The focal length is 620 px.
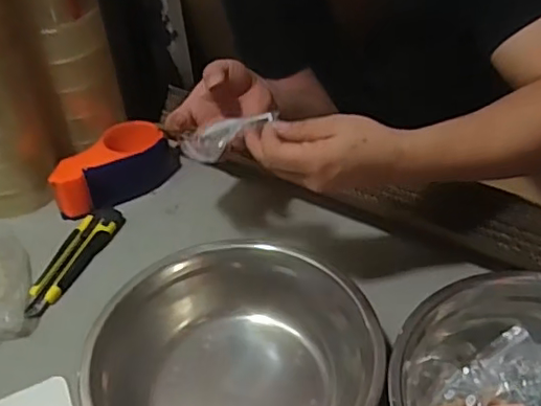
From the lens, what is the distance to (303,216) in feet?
2.381

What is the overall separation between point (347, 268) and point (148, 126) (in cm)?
31.1

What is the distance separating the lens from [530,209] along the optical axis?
58.5cm

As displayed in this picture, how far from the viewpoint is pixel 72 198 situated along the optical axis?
0.725 m

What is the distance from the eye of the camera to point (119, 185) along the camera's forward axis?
750 mm

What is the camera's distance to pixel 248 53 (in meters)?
0.848

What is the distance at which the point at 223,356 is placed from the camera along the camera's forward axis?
1.989 ft

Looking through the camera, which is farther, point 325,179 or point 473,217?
point 473,217

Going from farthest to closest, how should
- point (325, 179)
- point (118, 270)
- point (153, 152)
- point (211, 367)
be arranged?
point (153, 152) → point (118, 270) → point (211, 367) → point (325, 179)

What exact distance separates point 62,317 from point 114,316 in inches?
5.09

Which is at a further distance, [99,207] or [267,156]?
[99,207]

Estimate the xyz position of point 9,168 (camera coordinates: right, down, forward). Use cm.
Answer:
(-30.7, -4.0, 73.2)

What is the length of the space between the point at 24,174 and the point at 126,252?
0.519 ft

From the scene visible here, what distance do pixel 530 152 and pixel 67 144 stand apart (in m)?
0.540

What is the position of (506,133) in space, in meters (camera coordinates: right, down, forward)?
(0.208, -0.061, 0.543)

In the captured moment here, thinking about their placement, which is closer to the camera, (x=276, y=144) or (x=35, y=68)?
(x=276, y=144)

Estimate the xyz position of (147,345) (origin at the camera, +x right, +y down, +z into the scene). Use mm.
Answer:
(-109, 126, 547)

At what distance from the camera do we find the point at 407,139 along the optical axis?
20.27 inches

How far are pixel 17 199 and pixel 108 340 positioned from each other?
295mm

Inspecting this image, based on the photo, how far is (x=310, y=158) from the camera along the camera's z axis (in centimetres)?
50.0

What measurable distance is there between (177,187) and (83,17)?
229 millimetres

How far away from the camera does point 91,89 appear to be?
76.5 cm

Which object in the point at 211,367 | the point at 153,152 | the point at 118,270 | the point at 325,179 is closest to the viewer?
the point at 325,179
